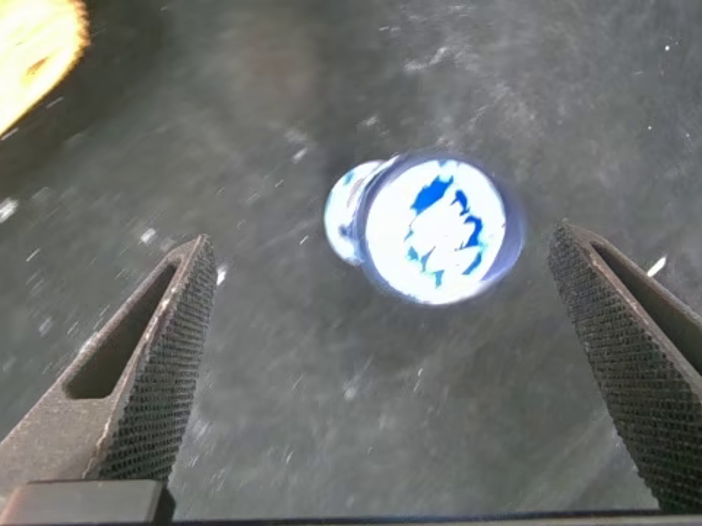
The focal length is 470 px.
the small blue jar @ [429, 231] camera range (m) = 0.148
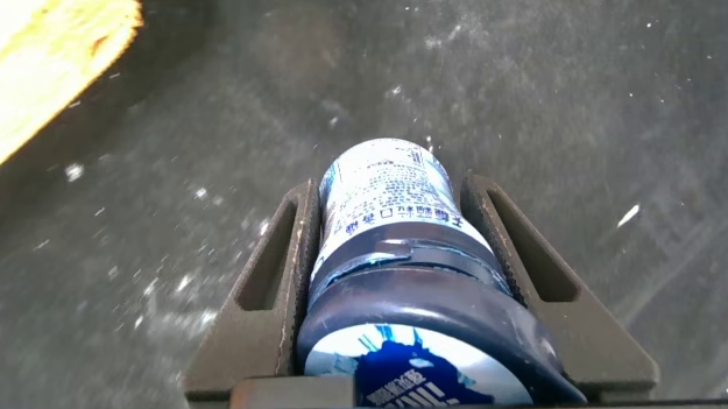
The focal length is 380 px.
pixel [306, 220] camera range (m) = 0.107
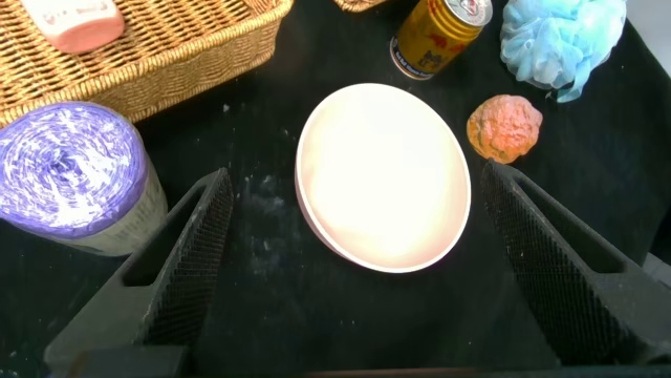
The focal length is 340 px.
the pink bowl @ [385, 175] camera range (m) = 0.320
